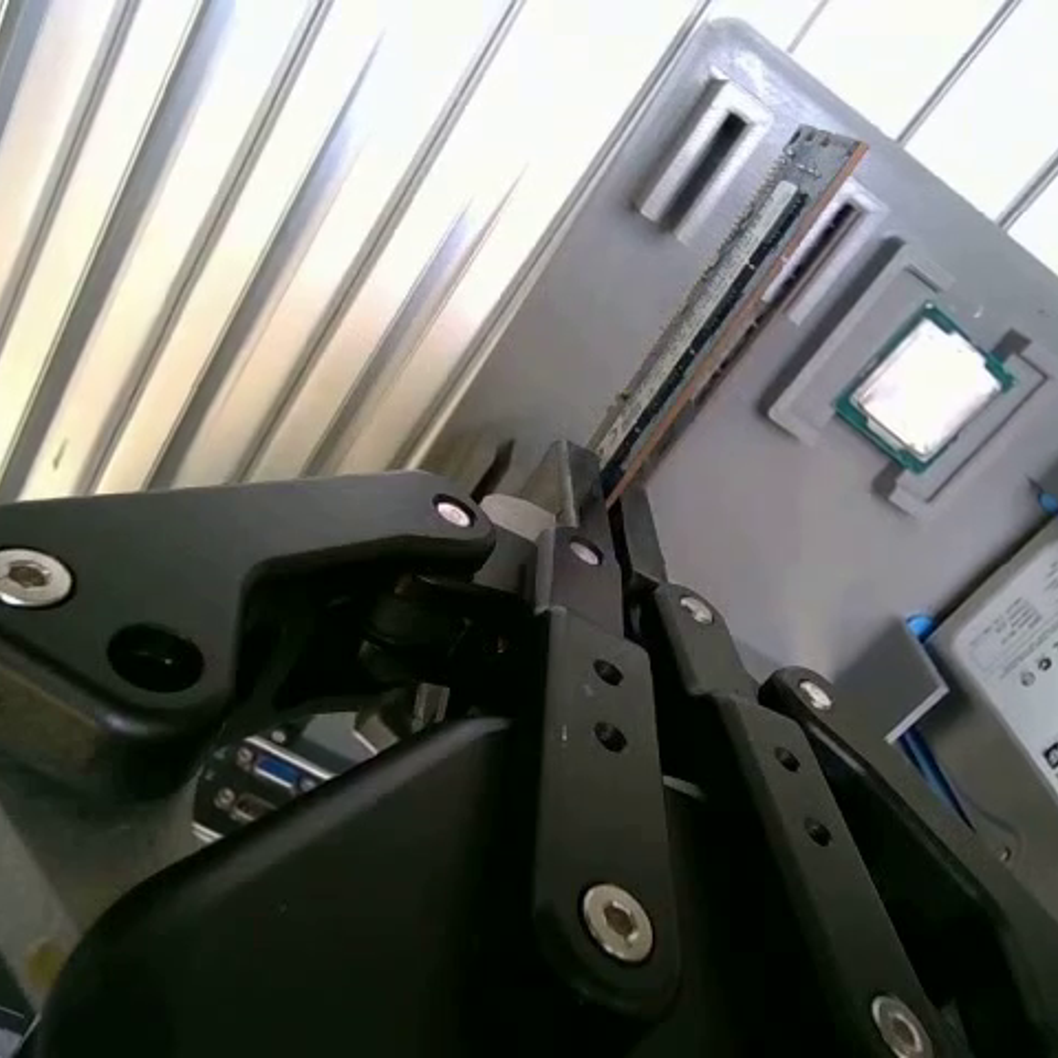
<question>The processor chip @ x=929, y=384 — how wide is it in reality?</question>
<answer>~3.6 cm</answer>
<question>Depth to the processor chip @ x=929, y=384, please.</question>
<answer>~24.2 cm</answer>
